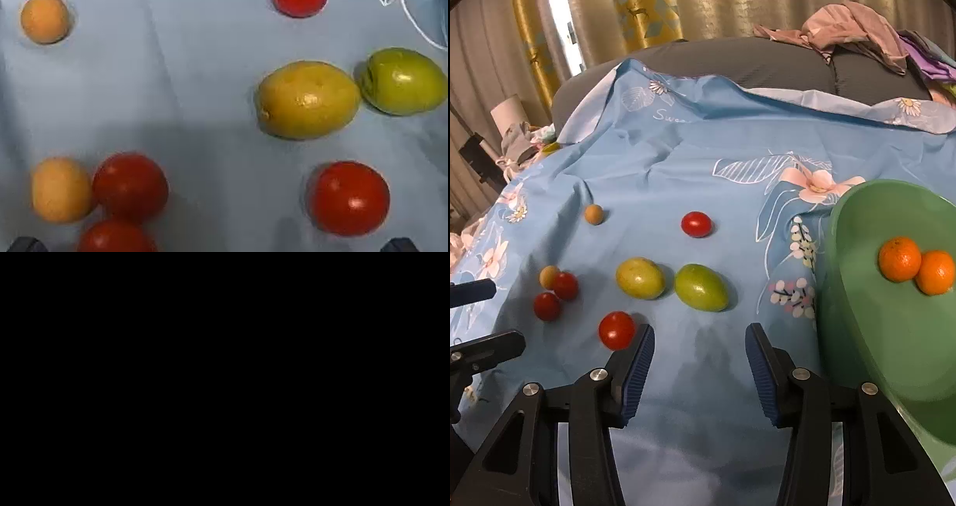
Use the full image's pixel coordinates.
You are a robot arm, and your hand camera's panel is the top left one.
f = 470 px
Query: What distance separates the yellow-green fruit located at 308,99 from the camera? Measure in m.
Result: Maybe 0.196 metres.
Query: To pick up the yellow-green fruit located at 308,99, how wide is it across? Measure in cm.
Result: Around 4.7 centimetres across.
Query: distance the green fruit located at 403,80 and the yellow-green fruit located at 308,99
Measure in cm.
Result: approx 5.1 centimetres
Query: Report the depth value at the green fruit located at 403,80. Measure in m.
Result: The camera is 0.208 metres from the green fruit located at 403,80.
